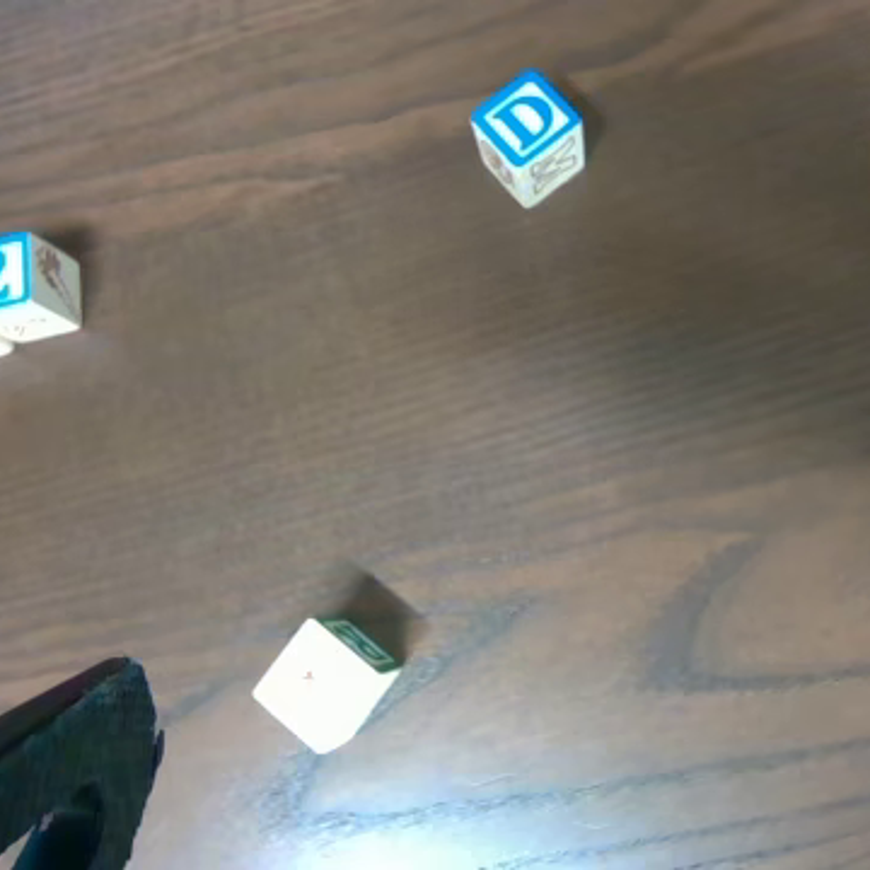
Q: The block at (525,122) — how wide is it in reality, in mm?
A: 34 mm
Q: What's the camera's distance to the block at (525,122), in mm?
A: 276 mm
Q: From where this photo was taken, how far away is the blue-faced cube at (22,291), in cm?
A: 28.4 cm
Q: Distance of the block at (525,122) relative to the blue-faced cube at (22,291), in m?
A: 0.193 m
